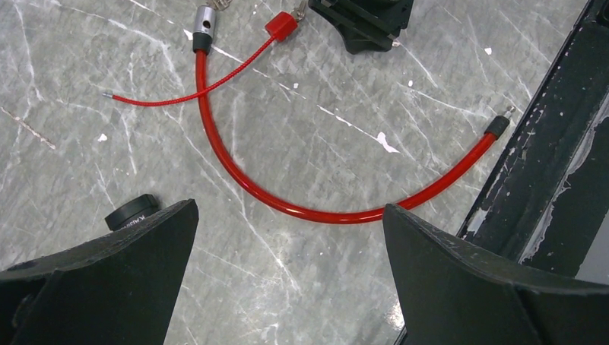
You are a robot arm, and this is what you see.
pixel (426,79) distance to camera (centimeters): 41
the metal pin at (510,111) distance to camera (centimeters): 38
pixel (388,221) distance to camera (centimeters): 14
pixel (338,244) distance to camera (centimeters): 38
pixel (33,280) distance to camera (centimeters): 6
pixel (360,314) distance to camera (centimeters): 36
